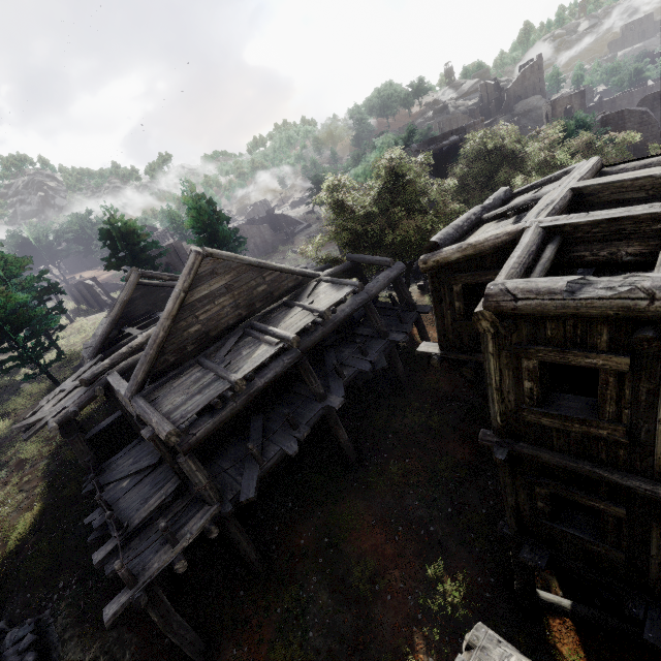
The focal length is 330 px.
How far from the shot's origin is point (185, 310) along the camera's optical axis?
1109 cm

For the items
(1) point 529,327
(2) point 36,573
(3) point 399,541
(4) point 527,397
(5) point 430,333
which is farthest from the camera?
(5) point 430,333

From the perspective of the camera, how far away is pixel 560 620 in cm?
827

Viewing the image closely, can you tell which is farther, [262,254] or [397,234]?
[262,254]

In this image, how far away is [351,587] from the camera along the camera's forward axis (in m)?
9.73

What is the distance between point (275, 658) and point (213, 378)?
769cm

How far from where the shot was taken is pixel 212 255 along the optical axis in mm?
11492

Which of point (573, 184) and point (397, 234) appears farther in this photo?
point (397, 234)

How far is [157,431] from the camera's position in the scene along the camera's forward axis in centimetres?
877

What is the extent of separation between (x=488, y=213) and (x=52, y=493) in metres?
21.1

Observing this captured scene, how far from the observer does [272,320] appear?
41.3 feet

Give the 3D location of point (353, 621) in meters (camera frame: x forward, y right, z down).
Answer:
(9.08, 0.64, 7.99)

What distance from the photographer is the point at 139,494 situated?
1108cm

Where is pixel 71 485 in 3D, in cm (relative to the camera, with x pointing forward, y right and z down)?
(1518, -1188, 714)

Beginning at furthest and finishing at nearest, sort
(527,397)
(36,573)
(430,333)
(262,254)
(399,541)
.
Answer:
(262,254)
(430,333)
(36,573)
(399,541)
(527,397)

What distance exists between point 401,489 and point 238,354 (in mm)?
7351

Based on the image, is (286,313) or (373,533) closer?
(373,533)

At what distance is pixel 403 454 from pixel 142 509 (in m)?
8.97

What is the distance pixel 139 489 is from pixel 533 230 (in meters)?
13.6

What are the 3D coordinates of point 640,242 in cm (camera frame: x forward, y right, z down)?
(503, 472, -134)

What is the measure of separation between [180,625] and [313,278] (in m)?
12.1

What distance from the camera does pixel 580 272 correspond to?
9.53 meters

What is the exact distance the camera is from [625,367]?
13.3 feet
